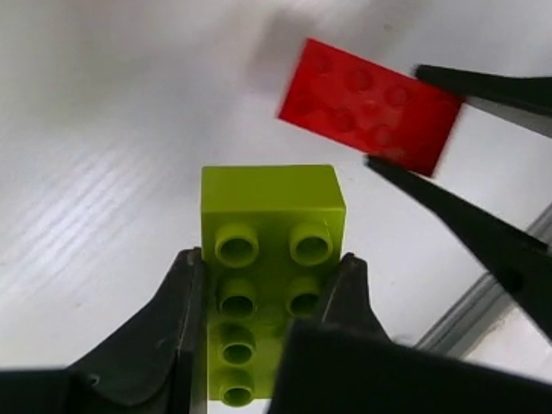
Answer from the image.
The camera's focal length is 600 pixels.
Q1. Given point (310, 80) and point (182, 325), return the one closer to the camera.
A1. point (182, 325)

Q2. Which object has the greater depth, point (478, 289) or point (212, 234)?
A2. point (478, 289)

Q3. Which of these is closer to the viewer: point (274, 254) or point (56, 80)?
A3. point (274, 254)

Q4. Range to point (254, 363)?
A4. roughly 14.8 cm

